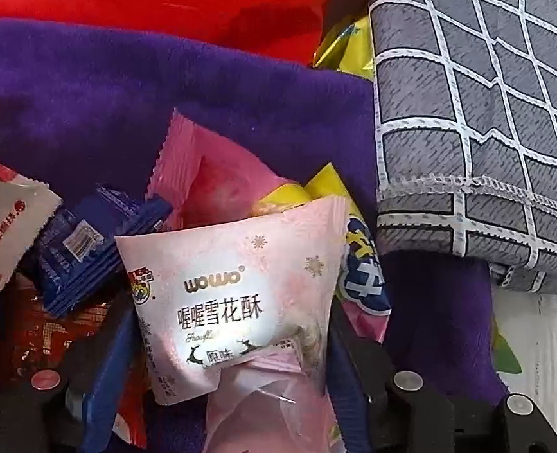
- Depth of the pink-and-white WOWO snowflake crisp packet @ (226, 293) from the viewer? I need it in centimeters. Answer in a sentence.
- In camera coordinates, the pink-and-white WOWO snowflake crisp packet @ (226, 293) has a depth of 9.3 centimeters.
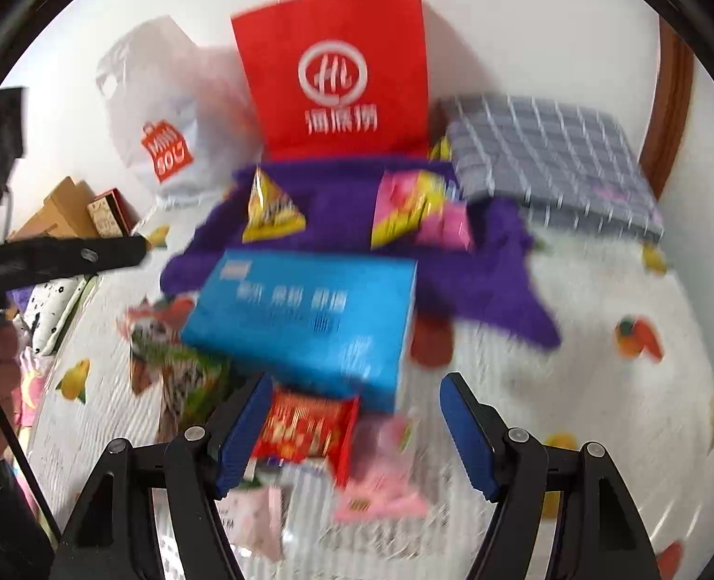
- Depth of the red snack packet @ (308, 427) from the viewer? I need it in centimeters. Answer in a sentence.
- In camera coordinates, the red snack packet @ (308, 427) has a depth of 14.4 centimeters.
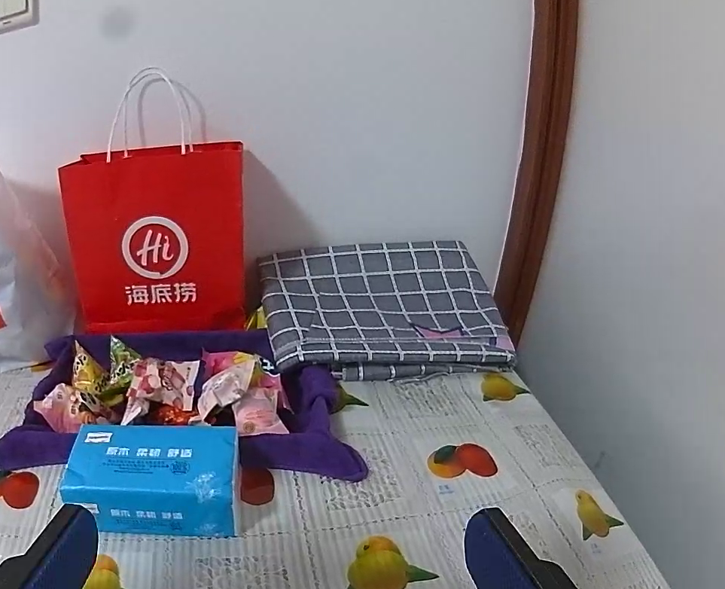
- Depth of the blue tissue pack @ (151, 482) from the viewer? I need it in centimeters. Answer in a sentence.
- In camera coordinates, the blue tissue pack @ (151, 482) has a depth of 32.1 centimeters.
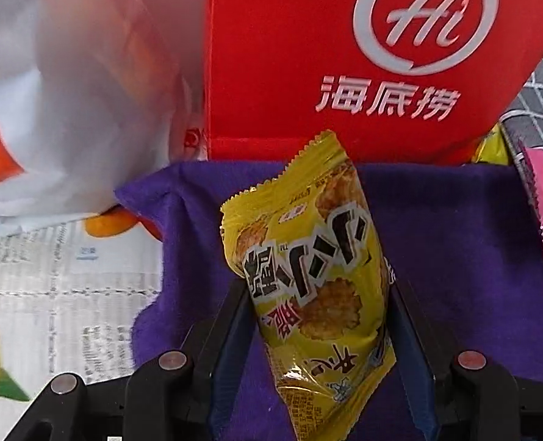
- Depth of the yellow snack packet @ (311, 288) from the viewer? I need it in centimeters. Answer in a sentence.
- In camera coordinates, the yellow snack packet @ (311, 288) has a depth of 9.2 centimeters.
